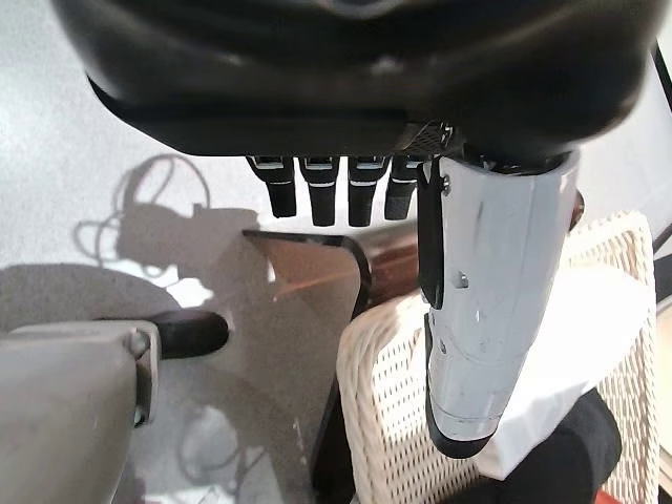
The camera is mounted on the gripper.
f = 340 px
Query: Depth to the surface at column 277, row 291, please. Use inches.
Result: Approx. 20.6 in.
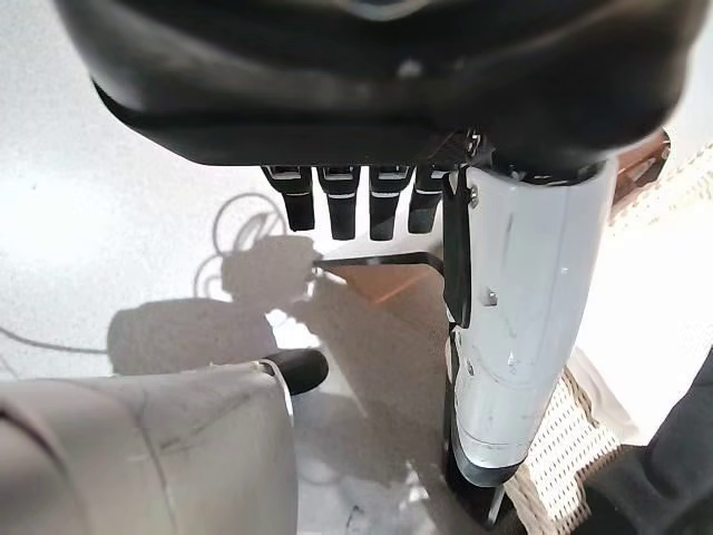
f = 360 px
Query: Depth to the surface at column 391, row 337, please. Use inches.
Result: Approx. 22.2 in.
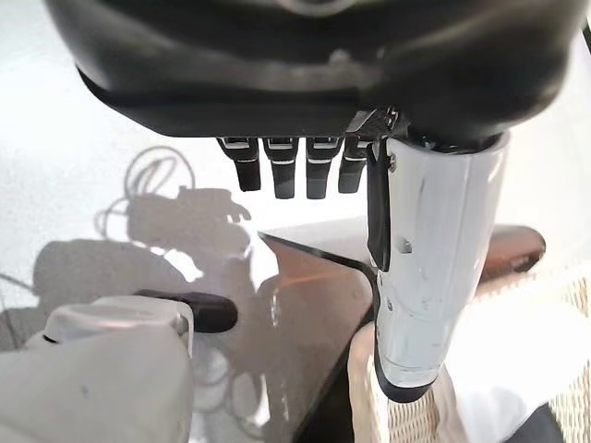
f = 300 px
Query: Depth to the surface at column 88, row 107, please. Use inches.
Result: Approx. 17.6 in.
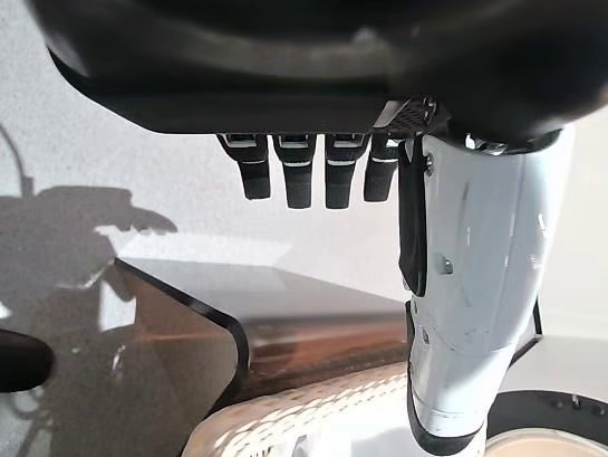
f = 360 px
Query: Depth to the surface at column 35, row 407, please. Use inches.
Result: Approx. 16.2 in.
